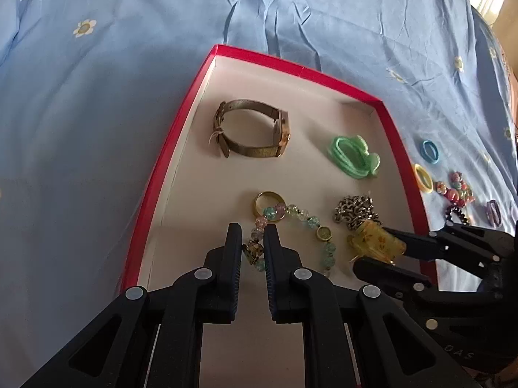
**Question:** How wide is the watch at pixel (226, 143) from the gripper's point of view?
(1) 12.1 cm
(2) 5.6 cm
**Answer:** (2)

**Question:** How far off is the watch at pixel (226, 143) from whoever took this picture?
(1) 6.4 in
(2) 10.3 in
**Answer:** (1)

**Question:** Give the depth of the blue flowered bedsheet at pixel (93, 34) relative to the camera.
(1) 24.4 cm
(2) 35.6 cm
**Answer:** (1)

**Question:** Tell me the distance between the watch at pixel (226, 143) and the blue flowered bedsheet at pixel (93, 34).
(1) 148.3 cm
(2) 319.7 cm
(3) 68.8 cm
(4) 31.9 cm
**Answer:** (4)

